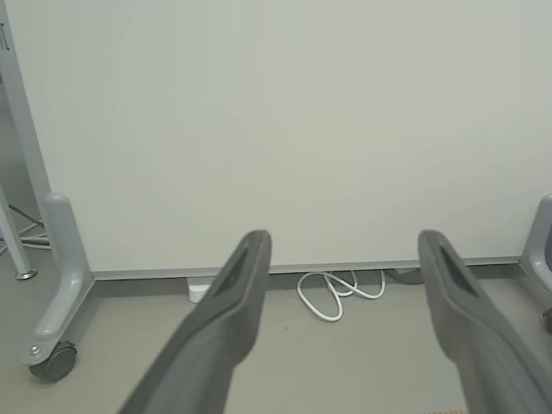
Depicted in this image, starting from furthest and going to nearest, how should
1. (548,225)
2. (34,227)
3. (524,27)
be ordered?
(34,227)
(548,225)
(524,27)

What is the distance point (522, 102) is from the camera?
0.642 m

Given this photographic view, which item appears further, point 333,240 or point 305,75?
point 333,240

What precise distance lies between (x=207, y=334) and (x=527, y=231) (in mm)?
903

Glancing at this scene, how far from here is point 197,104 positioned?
2.180 feet

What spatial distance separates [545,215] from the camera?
75.0 cm

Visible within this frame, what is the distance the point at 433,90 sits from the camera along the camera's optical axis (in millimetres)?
640

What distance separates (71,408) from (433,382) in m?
0.576

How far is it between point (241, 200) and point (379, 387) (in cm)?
41.1

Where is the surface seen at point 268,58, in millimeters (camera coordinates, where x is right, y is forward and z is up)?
(-9, 627, 232)

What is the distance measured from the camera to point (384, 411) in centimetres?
58.9

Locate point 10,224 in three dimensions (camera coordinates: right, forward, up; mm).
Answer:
(-540, 910, -37)

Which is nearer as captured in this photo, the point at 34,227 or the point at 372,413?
the point at 372,413

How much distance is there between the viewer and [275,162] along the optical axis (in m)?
0.708

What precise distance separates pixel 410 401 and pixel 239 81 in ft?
1.936

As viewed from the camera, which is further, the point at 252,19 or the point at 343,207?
the point at 343,207

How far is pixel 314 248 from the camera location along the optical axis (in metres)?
0.795

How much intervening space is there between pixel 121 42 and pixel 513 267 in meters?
0.955

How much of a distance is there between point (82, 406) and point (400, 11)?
78.4cm

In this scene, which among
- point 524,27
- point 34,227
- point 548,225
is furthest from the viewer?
point 34,227

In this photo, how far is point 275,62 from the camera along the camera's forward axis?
0.630 metres

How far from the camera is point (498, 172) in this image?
70.9cm

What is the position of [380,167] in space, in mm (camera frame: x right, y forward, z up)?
(196, 709, 74)
